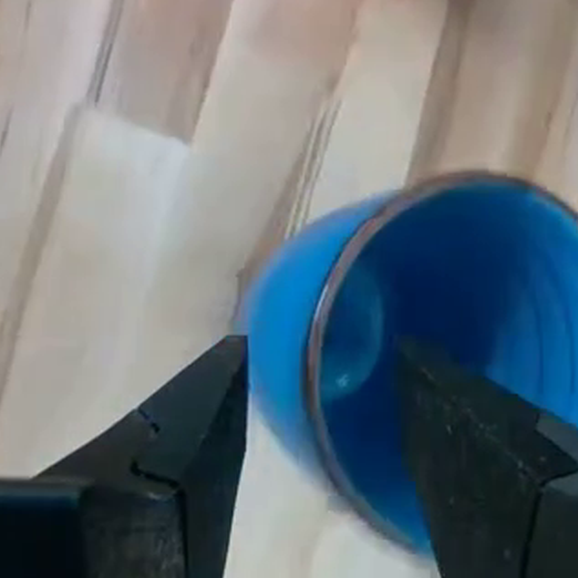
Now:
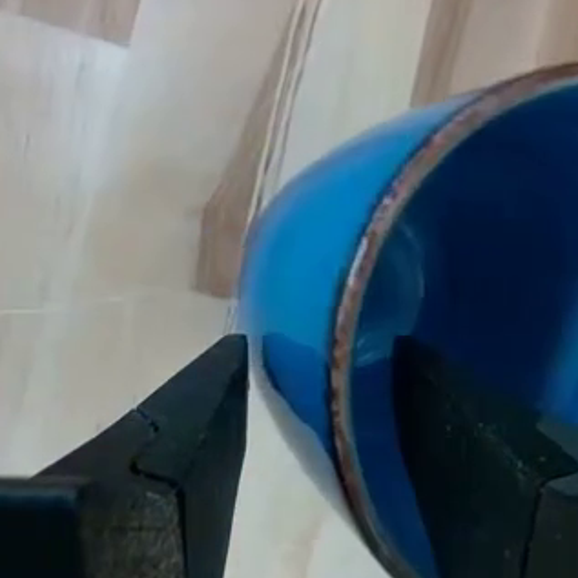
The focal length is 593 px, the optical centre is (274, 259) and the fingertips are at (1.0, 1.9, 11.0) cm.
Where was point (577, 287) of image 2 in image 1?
[495, 342]
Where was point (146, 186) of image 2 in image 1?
[197, 253]
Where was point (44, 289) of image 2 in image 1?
[116, 329]
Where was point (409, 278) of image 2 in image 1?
[373, 320]
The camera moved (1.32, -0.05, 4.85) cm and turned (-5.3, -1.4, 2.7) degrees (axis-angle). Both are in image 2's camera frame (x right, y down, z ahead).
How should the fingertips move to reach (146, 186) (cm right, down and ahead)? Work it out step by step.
In image 1: (197, 253)
Lens distortion: small
Without the rotation = (197, 253) rotated by (5.3, 1.4, -2.7) degrees = (210, 201)
Shift in x = 210 − 146 = 64 px
Pixels from centre = 210 − 274 = -64 px
Depth = (focal length × move right − pixels from centre × move ahead) ÷ shift = (593 × 1.32 − (-64) × 4.85) ÷ 64 = (782.76 − (-310.4)) ÷ 64 = 1093.16 ÷ 64 = 17.1 cm
Right of the camera = (x − centre x) × depth ÷ focal length = (146 − 274) × 17.1 ÷ 593 = -3.7 cm
Down from the camera = (y − centre y) × depth ÷ focal length = (186 − 259) × 17.1 ÷ 593 = -2.1 cm
From the fingertips = (right, down, depth) − fingertips = (-3.7, -2.1, 17.1) − (1.0, 1.9, 11.0) = (-4.7, -4.0, 6.1) cm
Between the fingers? no
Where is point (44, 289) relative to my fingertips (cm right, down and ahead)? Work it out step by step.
In image 1: (116, 329)
Lens distortion: small
Without the rotation = (116, 329) rotated by (5.3, 1.4, -2.7) degrees = (135, 280)
Shift in x = 135 − 44 = 91 px
Pixels from centre = 135 − 274 = -139 px
Depth = (focal length × move right − pixels from centre × move ahead) ÷ shift = (593 × 1.32 − (-139) × 4.85) ÷ 91 = (782.76 − (-674.15)) ÷ 91 = 1456.91 ÷ 91 = 16.0 cm
Right of the camera = (x − centre x) × depth ÷ focal length = (44 − 274) × 16.0 ÷ 593 = -6.2 cm
Down from the camera = (y − centre y) × depth ÷ focal length = (289 − 259) × 16.0 ÷ 593 = 0.8 cm
From the fingertips = (right, down, depth) − fingertips = (-6.2, 0.8, 16.0) − (1.0, 1.9, 11.0) = (-7.2, -1.1, 5.0) cm
Between the fingers? no
